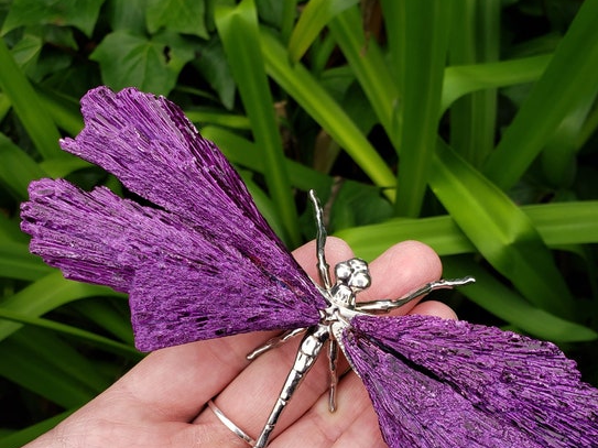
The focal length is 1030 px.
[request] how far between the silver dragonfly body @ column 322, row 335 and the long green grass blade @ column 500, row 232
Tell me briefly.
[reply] Around 7.5 centimeters.
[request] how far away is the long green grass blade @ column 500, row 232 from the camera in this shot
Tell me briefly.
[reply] Maybe 35.6 centimeters.
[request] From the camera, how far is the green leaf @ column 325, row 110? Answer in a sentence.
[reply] I'd estimate 40.1 centimeters.
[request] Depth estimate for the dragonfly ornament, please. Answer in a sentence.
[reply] It's roughly 31.9 centimeters from the lens.
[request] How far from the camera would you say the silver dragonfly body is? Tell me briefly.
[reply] About 32.9 centimeters.
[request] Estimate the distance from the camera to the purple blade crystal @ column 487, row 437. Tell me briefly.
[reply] About 30.4 centimeters from the camera.
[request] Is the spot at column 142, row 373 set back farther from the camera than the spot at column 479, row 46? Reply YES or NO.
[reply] NO
